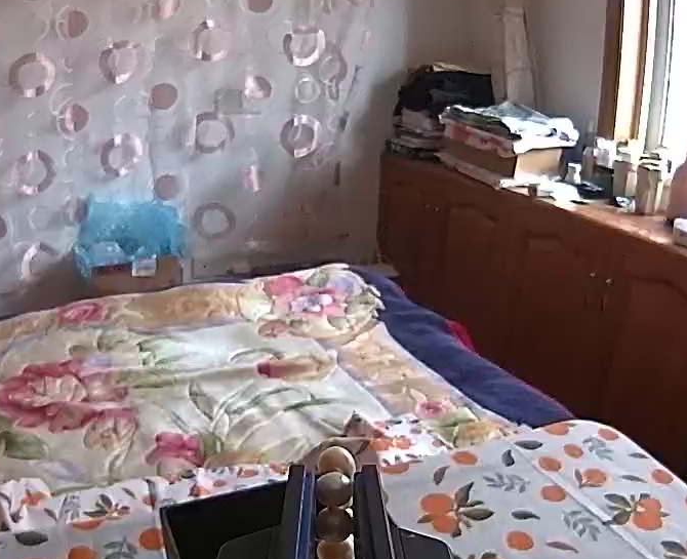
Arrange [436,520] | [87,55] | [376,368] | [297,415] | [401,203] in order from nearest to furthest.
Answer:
[436,520] → [297,415] → [376,368] → [87,55] → [401,203]

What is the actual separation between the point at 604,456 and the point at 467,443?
0.505m

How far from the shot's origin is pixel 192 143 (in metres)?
2.097

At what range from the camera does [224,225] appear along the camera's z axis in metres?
2.217

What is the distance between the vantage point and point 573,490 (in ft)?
1.531

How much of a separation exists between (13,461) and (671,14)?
86.86 inches

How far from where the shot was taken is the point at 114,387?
1118 millimetres

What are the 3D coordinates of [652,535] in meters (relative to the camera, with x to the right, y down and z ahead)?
(0.238, 0.191, 0.412)

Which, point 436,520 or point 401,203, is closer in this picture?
point 436,520

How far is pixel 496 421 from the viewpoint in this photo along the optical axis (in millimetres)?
1069

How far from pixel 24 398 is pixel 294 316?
649 mm

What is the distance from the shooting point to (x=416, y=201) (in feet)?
7.433

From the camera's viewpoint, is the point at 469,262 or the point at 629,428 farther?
the point at 469,262

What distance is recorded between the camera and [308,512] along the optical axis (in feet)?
0.339

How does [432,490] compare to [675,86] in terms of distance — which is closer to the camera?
[432,490]

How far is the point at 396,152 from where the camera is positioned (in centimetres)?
239.0

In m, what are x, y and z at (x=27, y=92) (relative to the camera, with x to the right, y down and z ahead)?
(-0.997, -0.610, 1.770)

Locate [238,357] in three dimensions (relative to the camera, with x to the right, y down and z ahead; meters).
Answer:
(-0.214, 0.157, 1.267)

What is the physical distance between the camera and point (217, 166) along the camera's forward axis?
2152mm

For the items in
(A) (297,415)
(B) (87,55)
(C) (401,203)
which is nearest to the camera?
(A) (297,415)

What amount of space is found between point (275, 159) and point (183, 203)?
1.186 feet

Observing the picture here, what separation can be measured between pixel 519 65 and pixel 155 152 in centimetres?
131.6

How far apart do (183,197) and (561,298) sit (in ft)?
4.242
